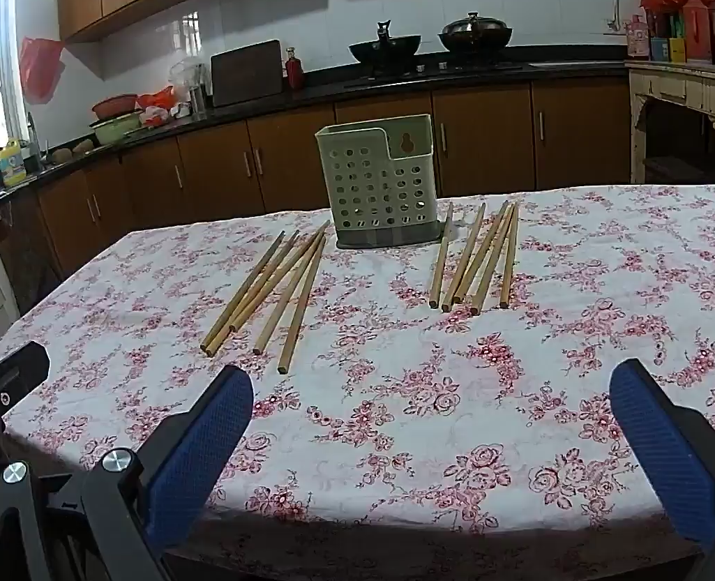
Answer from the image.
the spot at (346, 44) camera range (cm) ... 193.0
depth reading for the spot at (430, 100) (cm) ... 148.7
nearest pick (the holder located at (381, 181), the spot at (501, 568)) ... spot at (501, 568)
